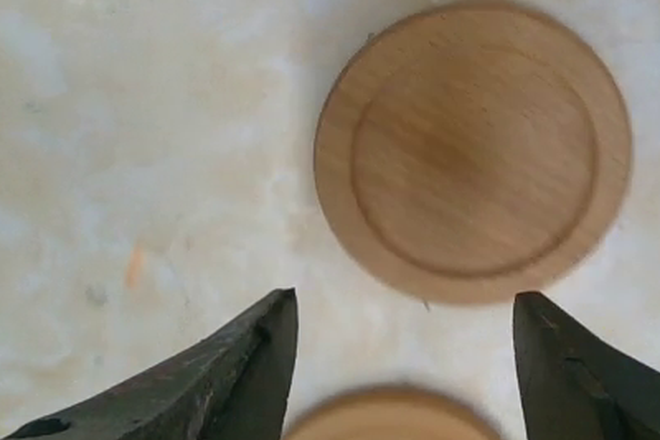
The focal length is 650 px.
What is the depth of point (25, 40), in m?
0.175
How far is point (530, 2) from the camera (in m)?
0.171
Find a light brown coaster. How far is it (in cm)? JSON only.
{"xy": [474, 140], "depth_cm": 17.9}
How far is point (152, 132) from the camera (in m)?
0.185
